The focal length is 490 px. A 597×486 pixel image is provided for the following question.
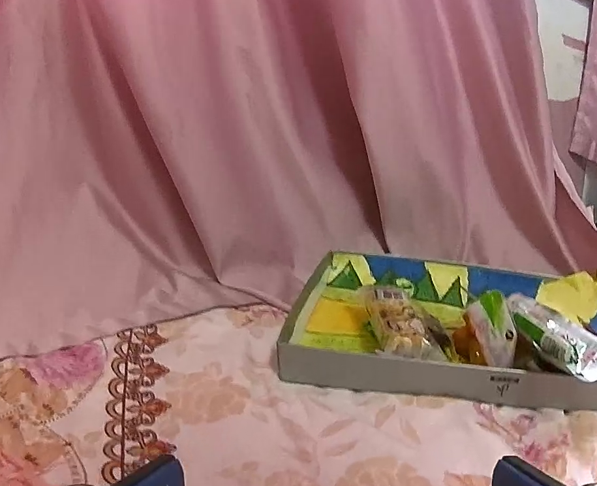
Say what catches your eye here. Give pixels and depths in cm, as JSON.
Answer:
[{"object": "floral bedspread", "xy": [323, 464], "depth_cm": 29.1}]

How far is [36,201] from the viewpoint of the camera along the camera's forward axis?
51.3cm

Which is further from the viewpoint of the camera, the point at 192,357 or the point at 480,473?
the point at 192,357

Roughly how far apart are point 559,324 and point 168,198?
0.44 meters

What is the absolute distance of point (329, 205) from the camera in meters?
0.63

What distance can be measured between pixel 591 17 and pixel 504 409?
84.7 cm

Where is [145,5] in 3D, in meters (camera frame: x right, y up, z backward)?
(-0.161, 0.256, -0.450)

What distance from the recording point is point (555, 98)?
2.615 ft

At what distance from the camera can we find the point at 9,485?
24.0 cm

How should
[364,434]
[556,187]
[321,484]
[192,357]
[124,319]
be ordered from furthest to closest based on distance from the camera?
1. [556,187]
2. [124,319]
3. [192,357]
4. [364,434]
5. [321,484]

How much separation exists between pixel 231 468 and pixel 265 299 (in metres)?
0.28

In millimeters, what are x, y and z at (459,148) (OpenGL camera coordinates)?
(208, 131, -610)

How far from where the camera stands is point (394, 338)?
0.37 metres

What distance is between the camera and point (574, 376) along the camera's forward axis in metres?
0.33

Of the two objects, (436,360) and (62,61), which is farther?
(62,61)

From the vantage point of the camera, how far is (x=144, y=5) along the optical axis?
44.9cm

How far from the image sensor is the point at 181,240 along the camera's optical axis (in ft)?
1.88

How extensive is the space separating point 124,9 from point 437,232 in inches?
18.63
